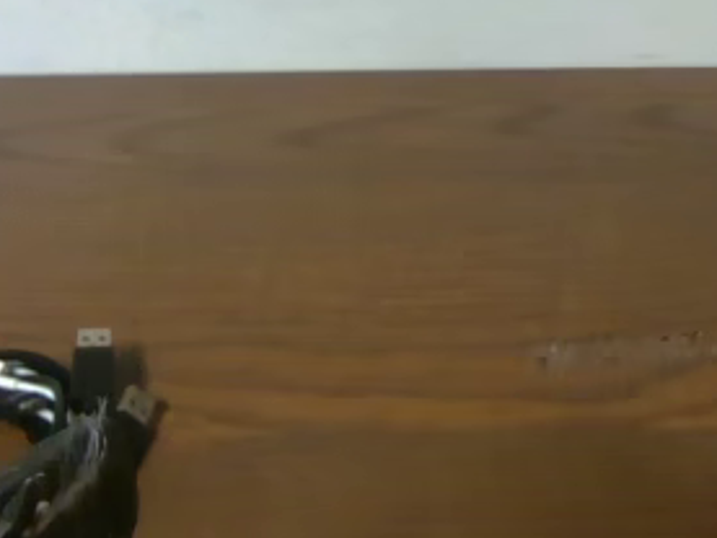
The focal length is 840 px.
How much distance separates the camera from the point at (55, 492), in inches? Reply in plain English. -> Looking through the camera, the point at (55, 492) is about 4 in away.
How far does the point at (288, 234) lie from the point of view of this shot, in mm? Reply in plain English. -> Looking through the camera, the point at (288, 234) is about 453 mm away.
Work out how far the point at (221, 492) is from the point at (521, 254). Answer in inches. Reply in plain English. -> As the crow flies, the point at (221, 492) to the point at (521, 254) is 7 in.
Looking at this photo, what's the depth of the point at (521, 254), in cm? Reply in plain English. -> The range from the camera to the point at (521, 254) is 42 cm.
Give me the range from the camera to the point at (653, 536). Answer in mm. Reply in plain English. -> The point at (653, 536) appears at a camera distance of 277 mm.
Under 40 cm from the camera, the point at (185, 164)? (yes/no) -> No
